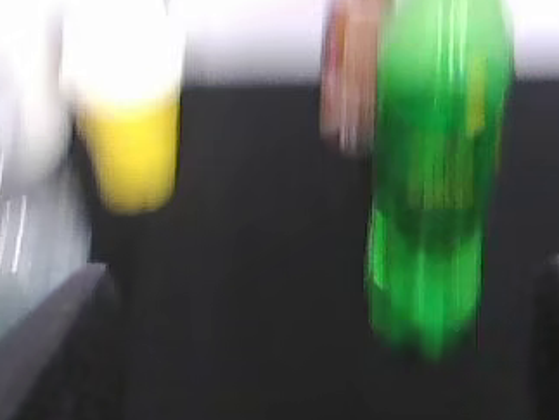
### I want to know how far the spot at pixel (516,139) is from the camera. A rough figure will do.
0.53 m.

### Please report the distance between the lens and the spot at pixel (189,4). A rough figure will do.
0.69 m.

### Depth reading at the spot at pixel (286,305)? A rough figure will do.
0.43 m.

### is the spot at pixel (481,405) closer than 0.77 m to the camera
Yep.

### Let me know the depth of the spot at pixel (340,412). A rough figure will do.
0.38 m.

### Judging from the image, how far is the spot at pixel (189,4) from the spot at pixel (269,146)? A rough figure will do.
0.22 m.

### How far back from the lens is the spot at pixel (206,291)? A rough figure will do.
0.44 m.

